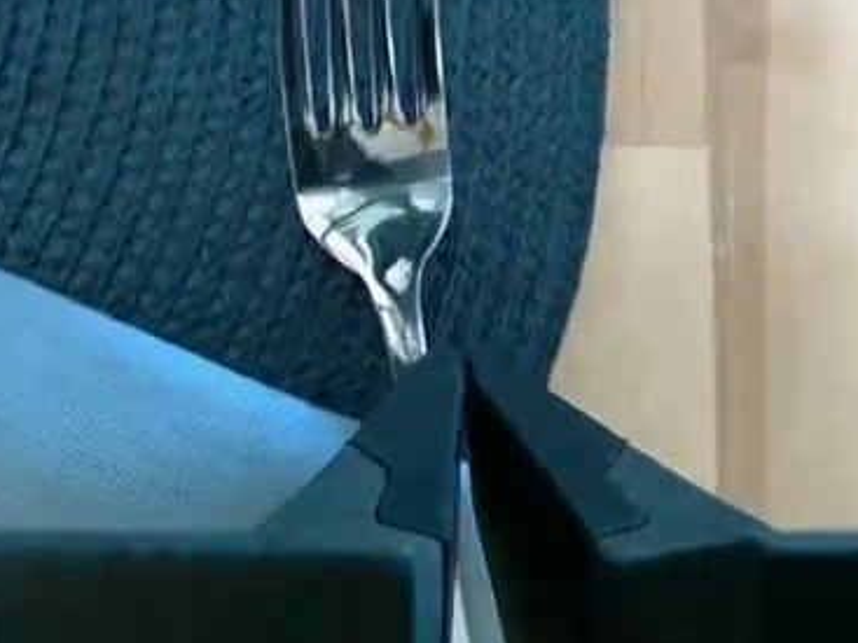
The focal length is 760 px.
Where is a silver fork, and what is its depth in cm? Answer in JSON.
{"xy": [363, 136], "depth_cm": 12.0}
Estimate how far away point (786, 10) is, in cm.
15.4
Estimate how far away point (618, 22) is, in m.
0.14
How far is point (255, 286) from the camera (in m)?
0.12
